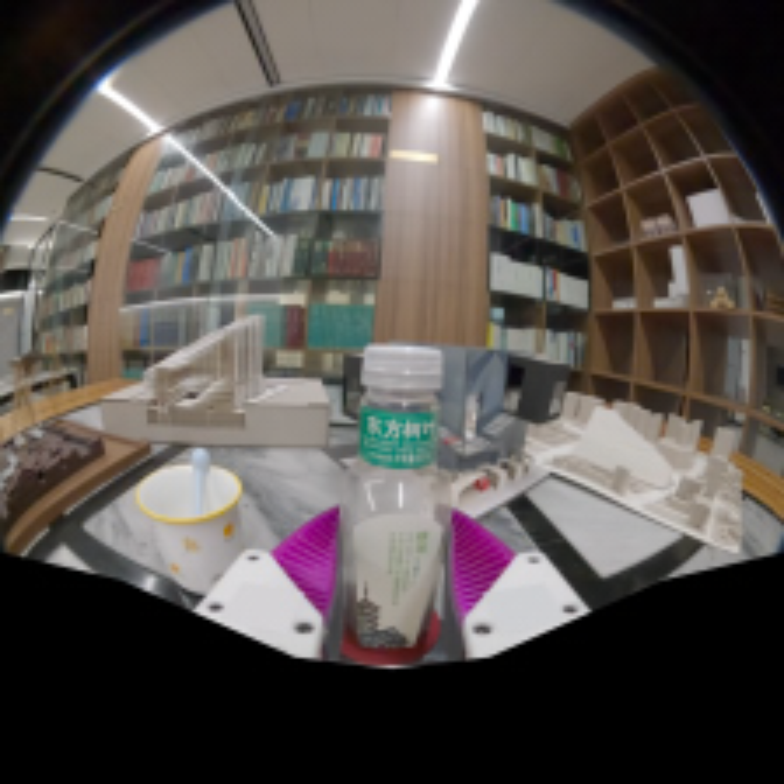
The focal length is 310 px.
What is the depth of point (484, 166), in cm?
180.2
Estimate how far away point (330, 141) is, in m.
1.712
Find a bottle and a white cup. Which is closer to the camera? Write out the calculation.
Bottle: at (397, 516), depth ≈ 13.2 cm
White cup: at (197, 551), depth ≈ 16.9 cm
Compare the depths: 13.2 < 16.9
Answer: bottle
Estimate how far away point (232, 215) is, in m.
1.771
